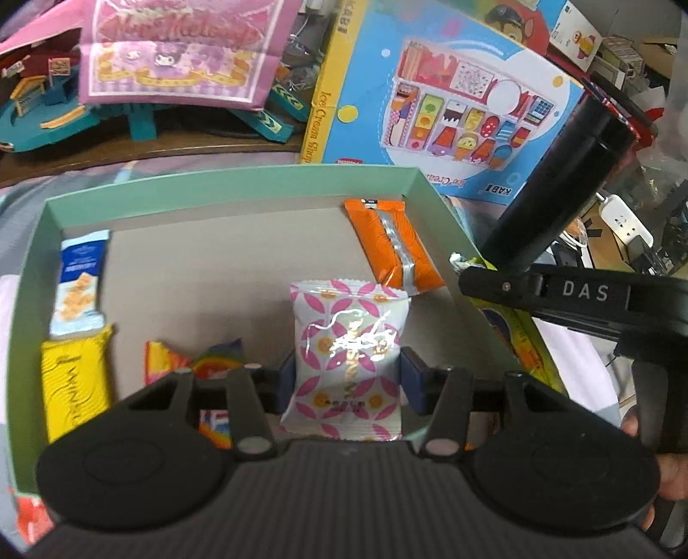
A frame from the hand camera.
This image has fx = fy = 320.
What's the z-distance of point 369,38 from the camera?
23.1 cm
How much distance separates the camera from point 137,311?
21.5 cm
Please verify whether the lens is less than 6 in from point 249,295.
no
